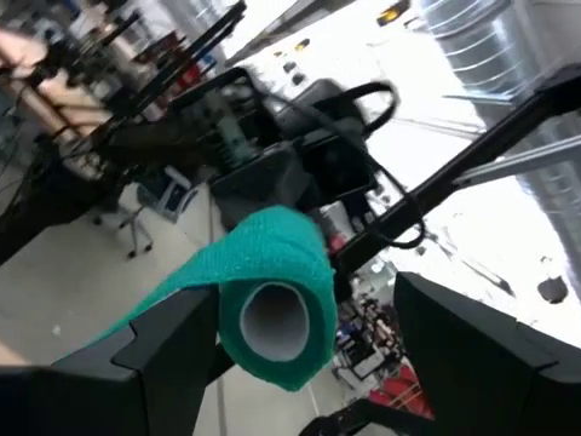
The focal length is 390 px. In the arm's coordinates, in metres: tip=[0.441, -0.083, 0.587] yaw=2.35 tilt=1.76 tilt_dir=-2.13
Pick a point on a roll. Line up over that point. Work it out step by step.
Roll: pixel (268, 265)
Going straight down, the gripper lands at: (233, 346)
Gap right in the picture ≈ -0.012 m (measured parallel to the ground, though from here the point appears right of the landing spot)
Gap up in the picture ≈ -0.005 m (measured parallel to the ground, though from here the point appears above the landing spot)
Picture right, in the arm's axes = (cos(yaw), sin(yaw)) = (cos(2.35), sin(2.35)) = (-0.703, 0.711)
Picture up, in the arm's axes = (-sin(yaw), cos(yaw)) = (-0.711, -0.703)
Move = gap right × picture right + gap up × picture up = -0.012 × (-0.703, 0.711) + (-0.005) × (-0.711, -0.703) = (0.012, -0.005) m
Goal = tip + move = (0.441, -0.083) + (0.012, -0.005) = (0.453, -0.088) m
Length of the move = √(0.012² + (-0.005)²) = 0.013 m
Lined up before moving (within 0.02 m)? 0.013 < 0.02, so yes
